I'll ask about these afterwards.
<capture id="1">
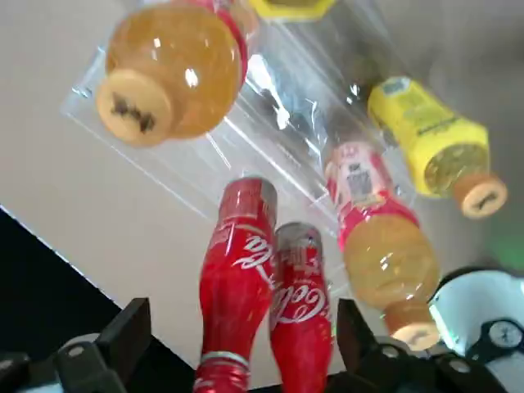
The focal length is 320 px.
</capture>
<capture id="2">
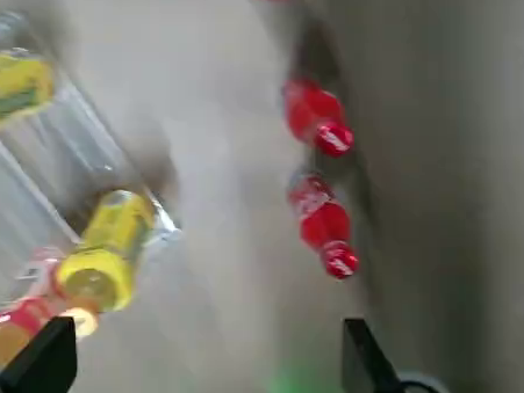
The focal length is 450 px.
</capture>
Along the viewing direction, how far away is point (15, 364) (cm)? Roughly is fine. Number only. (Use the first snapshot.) 9
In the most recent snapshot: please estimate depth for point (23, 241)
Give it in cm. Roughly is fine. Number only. 56
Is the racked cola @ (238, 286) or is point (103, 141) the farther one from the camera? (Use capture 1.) point (103, 141)
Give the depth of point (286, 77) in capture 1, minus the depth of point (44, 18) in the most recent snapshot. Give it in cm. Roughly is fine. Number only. -7
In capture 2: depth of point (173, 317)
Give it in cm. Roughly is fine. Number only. 63
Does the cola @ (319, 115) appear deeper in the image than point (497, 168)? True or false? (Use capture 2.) False.
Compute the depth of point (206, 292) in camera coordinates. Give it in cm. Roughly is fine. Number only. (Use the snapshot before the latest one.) 20
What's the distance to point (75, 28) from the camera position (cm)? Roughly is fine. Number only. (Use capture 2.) 47
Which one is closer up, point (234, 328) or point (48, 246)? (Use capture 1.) point (234, 328)
